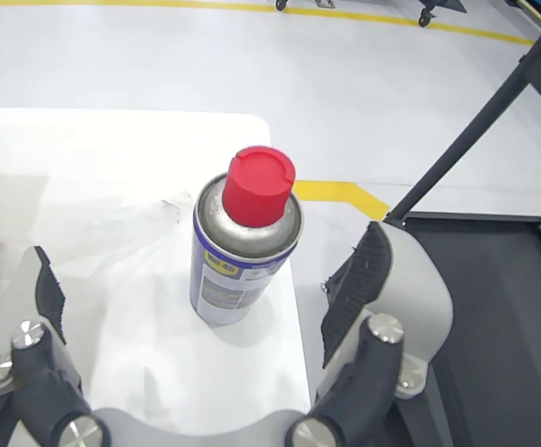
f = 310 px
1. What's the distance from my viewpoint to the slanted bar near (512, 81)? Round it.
I'd estimate 42 cm.
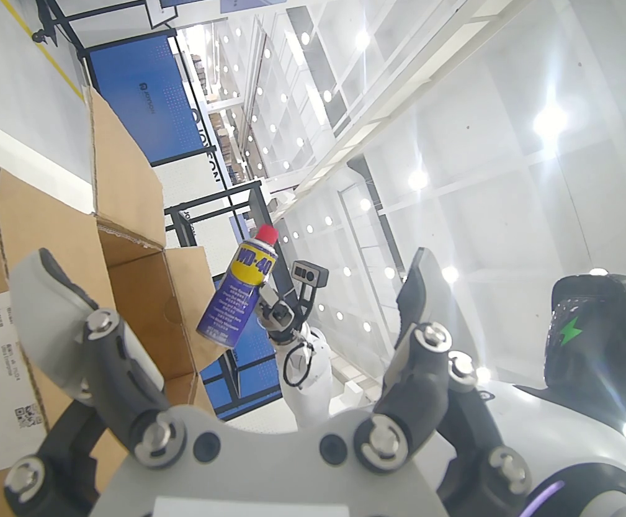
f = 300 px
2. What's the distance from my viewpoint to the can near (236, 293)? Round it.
I'd estimate 43 cm.
